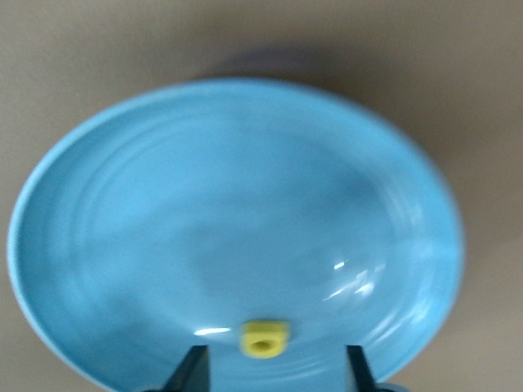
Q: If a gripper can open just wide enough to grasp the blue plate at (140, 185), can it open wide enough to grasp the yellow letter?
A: yes
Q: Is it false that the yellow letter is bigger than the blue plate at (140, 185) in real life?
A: yes
